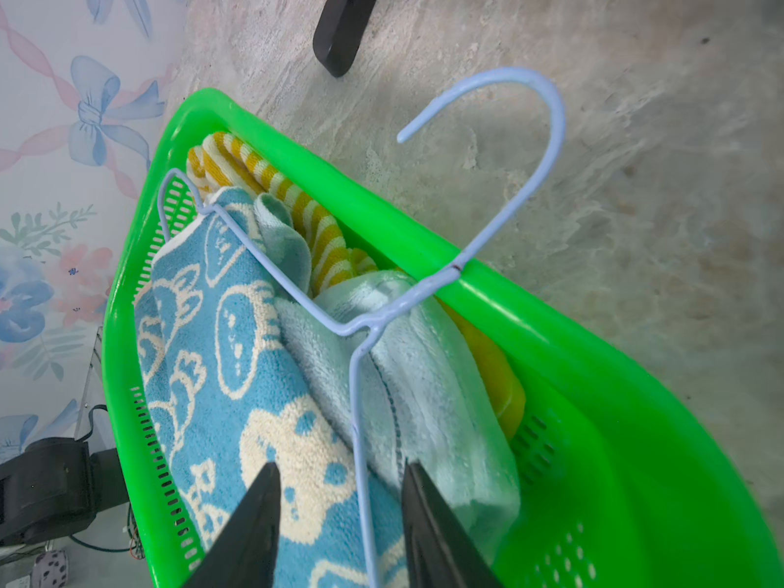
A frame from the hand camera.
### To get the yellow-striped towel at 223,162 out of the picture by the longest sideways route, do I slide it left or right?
right

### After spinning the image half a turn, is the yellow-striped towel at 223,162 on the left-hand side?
no

